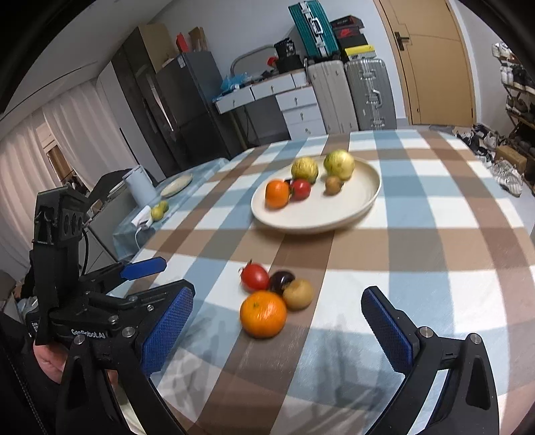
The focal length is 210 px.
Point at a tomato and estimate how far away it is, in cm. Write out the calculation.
Pixel: (255, 277)
Endpoints: (244, 267), (267, 289)
Span in pixels = √((267 − 244)² + (289 − 267)²) = 32 px
Physical span ≈ 3.3 cm
Depth = focal length × physical span / span in pixels = 210 × 3.3 / 32 = 21.7 cm
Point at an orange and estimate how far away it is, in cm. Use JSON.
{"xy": [262, 313], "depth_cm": 15.8}
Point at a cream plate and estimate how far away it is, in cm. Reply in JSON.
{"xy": [173, 187], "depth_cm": 94.0}
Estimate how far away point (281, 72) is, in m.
1.44
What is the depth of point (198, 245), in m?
0.33
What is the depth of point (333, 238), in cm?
23.9
